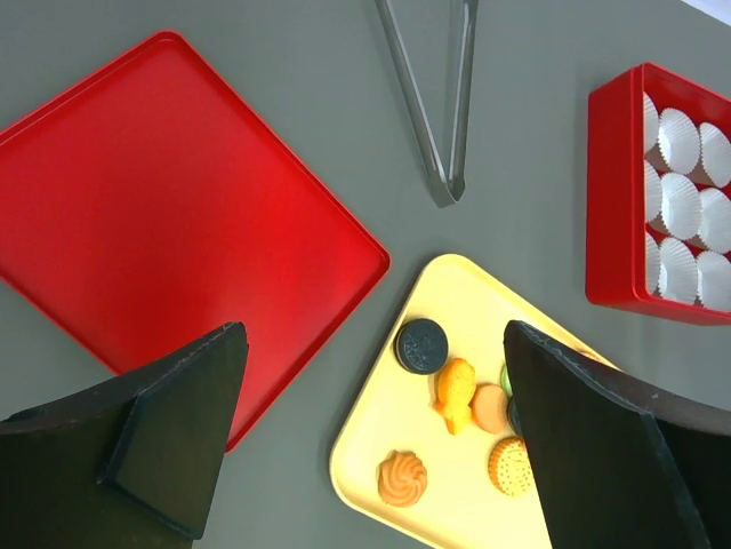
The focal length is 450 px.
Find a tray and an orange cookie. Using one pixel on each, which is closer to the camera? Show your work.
Tray: at (161, 217), depth ≈ 31.5 cm
Orange cookie: at (508, 466), depth ≈ 38.0 cm
Depths: 31.5 < 38.0
Closer: tray
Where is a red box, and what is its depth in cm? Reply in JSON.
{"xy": [615, 197], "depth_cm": 44.4}
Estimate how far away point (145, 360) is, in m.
0.298
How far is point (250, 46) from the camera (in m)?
0.358
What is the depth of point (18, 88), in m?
0.294
